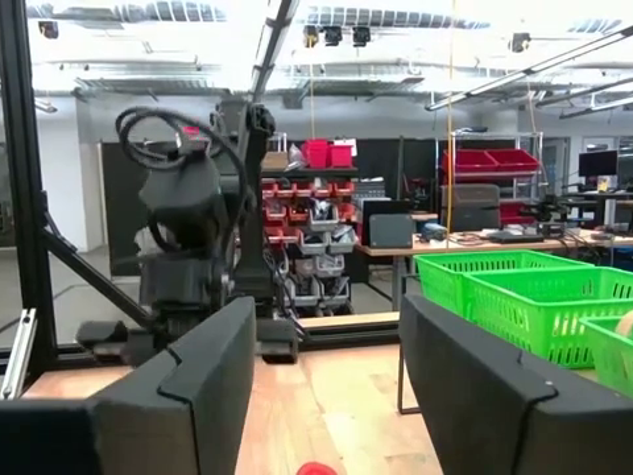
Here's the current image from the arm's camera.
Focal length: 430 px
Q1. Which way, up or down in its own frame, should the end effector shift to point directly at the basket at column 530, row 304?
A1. down

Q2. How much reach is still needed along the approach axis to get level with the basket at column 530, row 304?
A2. 0.183 m

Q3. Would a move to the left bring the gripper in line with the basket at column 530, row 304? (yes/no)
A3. no

